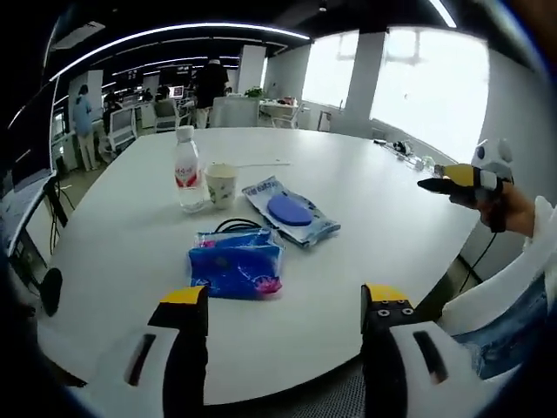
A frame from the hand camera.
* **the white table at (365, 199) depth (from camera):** 512 mm.
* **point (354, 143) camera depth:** 1164 mm.
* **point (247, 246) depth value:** 262 mm.
